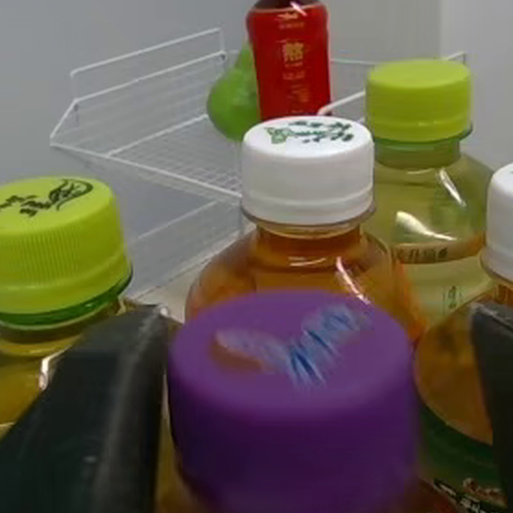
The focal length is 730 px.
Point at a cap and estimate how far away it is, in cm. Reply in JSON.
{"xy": [296, 405], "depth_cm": 7.5}
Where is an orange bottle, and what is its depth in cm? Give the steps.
Pixel: (286, 21)
Edge pixels: (250, 39), (325, 29)
Apparent size = sqrt((325 - 250)^2 + (39 - 29)^2) = 76 px
Real size ≈ 4.4 cm
Depth = focal length * real size / apparent size = 730 * 4.4 / 76 = 42.3 cm
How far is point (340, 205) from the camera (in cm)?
15.6
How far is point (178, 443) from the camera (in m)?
0.09
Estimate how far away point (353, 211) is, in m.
0.16
